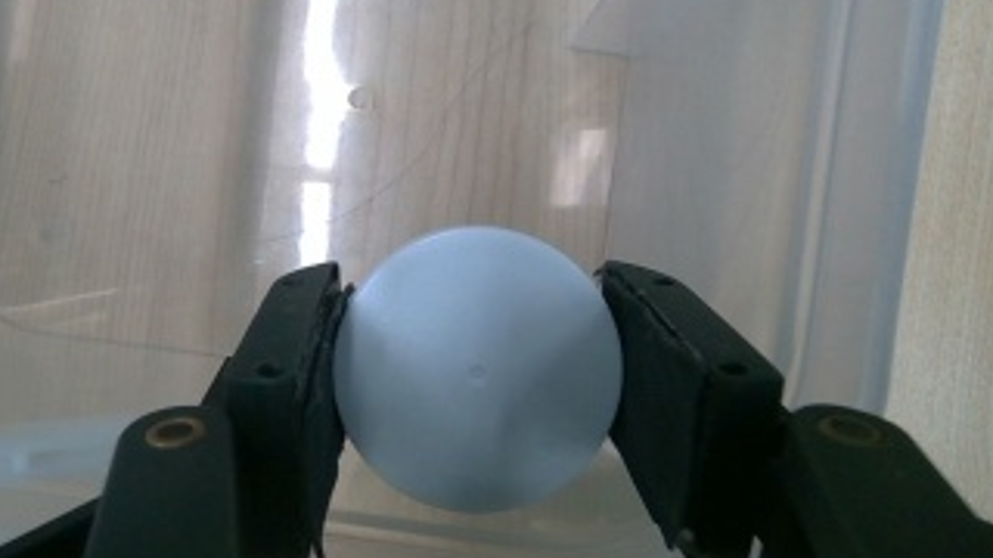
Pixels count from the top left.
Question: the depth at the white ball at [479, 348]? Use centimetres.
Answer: 8.4 cm.

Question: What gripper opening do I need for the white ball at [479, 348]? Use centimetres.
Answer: 3.7 cm.

